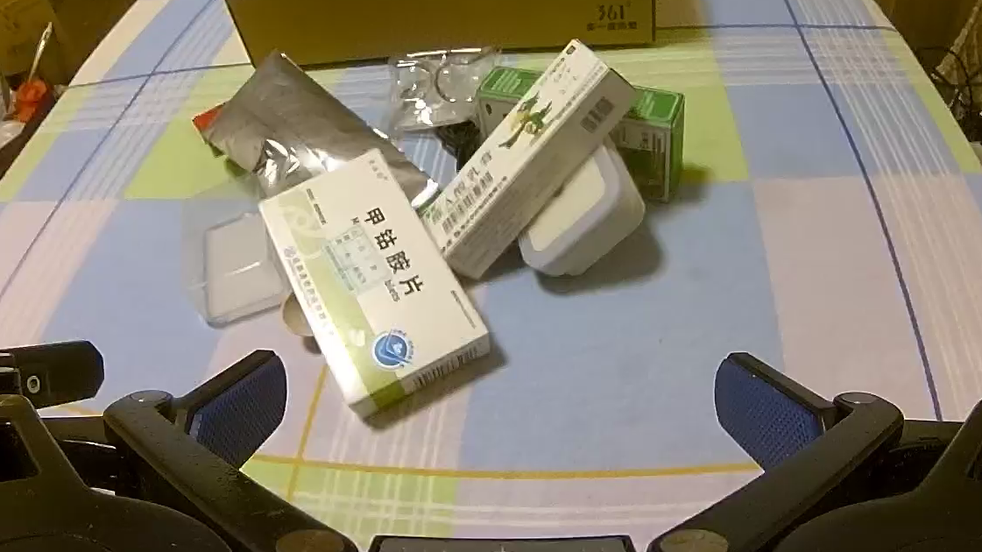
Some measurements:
**Estimate the width of the white-green medicine box at pixel (x=377, y=283): is it above 20 cm? (yes/no)**
no

**Is the width of the white lidded tub at pixel (x=582, y=226) smaller than 8.6 cm? (yes/no)**
yes

**Is the silver foil pouch to the right of the green box at pixel (x=653, y=134) or to the left of it, in the image?**
left

**Determine if the white-green medicine box at pixel (x=377, y=283) sits right or left of the long white carton at pixel (x=534, y=156) in the picture.**
left

**To put the white lidded tub at pixel (x=582, y=226) where the silver foil pouch is, should it go right or left in the photo?**
left

**To head to the white lidded tub at pixel (x=582, y=226), should the silver foil pouch move down or up in the image?**
down

